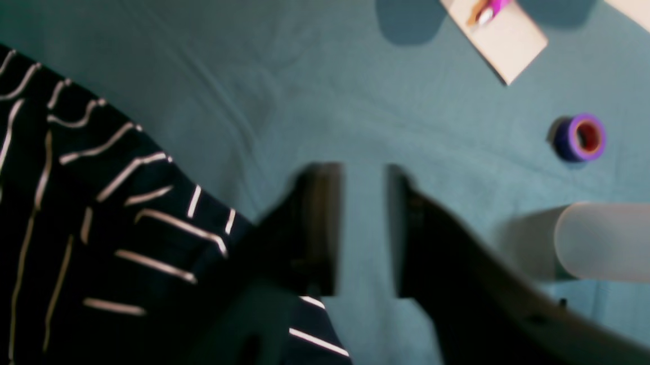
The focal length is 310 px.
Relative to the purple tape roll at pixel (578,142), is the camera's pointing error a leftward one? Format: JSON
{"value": "yes"}

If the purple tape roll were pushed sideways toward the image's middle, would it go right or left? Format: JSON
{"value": "left"}

